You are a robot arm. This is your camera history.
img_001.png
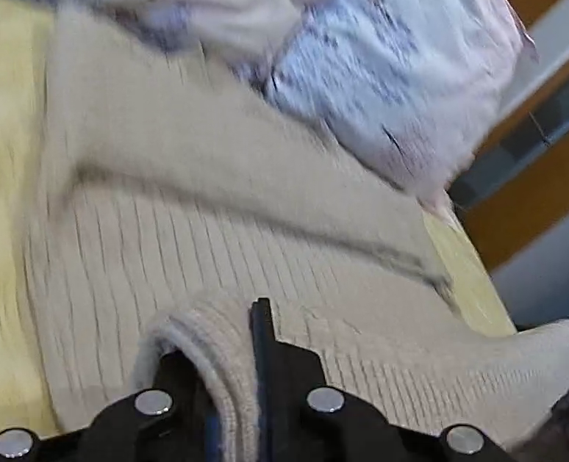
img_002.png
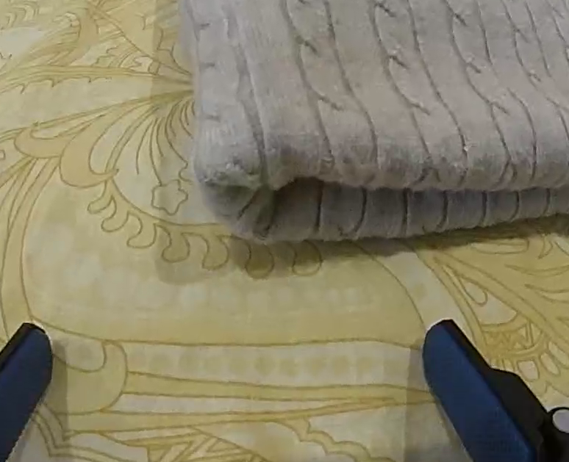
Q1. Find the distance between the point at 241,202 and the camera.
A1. 10.5 cm

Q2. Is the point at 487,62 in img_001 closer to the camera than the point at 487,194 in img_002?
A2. no

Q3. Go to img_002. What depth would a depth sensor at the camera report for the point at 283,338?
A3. 11.7 cm

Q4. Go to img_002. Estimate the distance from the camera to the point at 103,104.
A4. 16.0 cm

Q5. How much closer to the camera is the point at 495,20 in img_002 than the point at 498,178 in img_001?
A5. 179.1 cm

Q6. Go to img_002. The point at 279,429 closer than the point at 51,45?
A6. yes

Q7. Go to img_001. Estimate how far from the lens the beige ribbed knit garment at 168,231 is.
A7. 26.3 cm

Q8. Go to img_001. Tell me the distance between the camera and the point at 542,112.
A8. 162.6 cm

